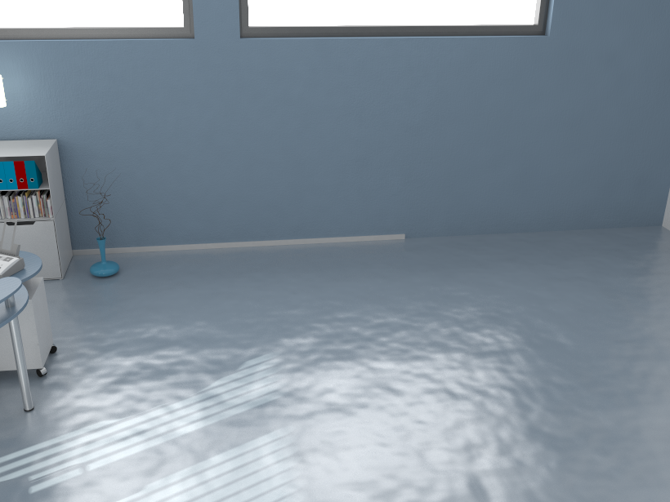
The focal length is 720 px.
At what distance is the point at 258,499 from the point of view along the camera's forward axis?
3959mm

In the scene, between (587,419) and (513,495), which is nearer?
(513,495)

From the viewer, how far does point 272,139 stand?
6817 mm

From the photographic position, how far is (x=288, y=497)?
3.98 m

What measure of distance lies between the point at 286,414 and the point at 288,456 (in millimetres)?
418

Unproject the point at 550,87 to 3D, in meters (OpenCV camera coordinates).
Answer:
(2.09, -1.59, 7.07)

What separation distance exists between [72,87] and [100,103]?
26cm

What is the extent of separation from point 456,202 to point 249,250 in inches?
84.6

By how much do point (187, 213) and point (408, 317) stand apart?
2455 millimetres

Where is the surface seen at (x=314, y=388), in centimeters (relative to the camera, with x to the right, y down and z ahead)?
(-14, 94, 495)

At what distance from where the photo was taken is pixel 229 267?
6732mm

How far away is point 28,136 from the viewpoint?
253 inches

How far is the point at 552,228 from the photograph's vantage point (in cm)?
769

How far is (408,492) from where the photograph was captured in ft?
13.3

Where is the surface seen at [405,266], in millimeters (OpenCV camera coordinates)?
(663, 145, 6818)

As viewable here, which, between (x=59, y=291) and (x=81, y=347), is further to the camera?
(x=59, y=291)

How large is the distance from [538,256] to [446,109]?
66.2 inches

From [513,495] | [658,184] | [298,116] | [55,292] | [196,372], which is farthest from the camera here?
[658,184]

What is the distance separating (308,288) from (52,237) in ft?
7.45

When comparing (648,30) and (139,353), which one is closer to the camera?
(139,353)

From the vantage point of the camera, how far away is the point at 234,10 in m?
6.30

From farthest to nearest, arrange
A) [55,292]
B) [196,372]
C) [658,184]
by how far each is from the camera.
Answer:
[658,184] > [55,292] > [196,372]

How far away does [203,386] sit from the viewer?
16.2ft
